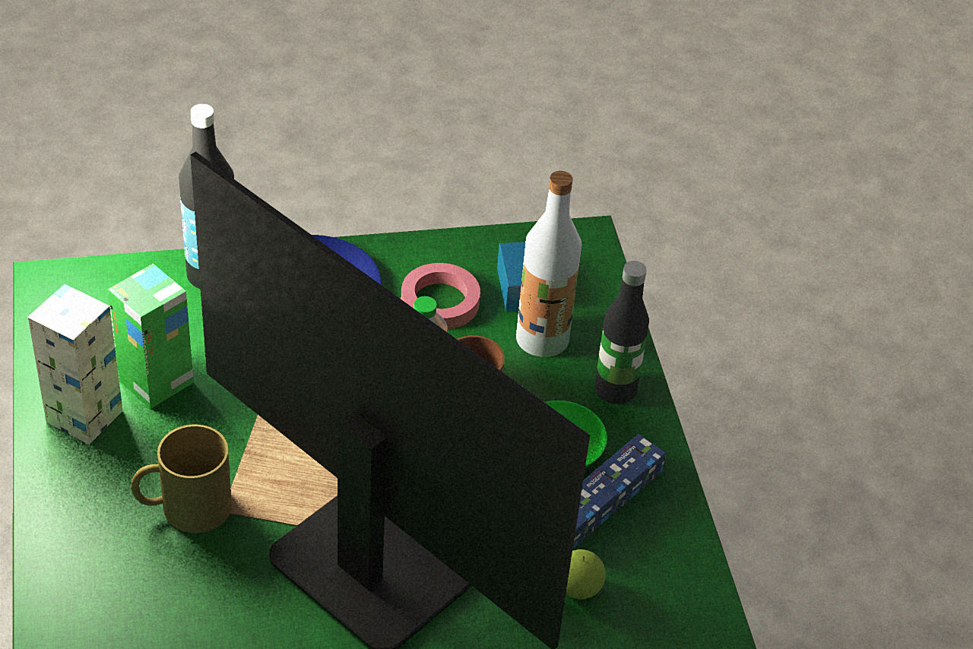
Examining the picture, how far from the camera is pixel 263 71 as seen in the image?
430.9 centimetres

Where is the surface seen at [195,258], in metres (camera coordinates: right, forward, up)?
(-0.413, 2.568, 0.093)

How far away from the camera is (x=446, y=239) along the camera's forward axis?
8.905ft

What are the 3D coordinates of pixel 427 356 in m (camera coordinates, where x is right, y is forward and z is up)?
(-0.062, 1.914, -0.034)

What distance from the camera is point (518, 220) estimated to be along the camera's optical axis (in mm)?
3992

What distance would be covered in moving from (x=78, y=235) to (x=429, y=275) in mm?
1481

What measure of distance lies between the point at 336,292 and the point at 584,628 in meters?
0.562

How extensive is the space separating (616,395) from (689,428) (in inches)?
44.50

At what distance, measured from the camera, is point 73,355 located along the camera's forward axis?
2.272 m

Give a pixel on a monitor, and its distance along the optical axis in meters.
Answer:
(385,432), 2.060 meters

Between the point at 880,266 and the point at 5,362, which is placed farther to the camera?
the point at 880,266

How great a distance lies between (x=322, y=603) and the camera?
2223mm

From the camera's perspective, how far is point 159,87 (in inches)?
167.05

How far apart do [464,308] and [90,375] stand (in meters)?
0.550

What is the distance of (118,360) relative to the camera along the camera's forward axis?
2.440 metres

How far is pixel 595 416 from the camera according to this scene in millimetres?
2434

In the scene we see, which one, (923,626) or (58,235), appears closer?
(923,626)

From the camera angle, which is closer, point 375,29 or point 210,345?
point 210,345
